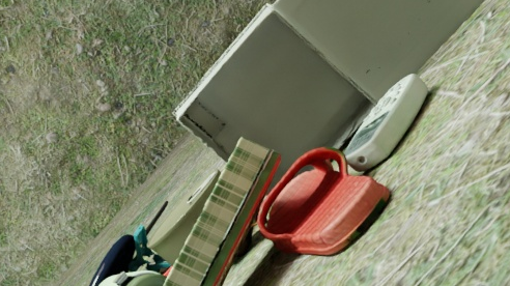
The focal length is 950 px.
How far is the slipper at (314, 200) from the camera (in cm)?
86.5
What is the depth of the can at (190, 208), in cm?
116.4
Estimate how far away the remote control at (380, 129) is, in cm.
89.7
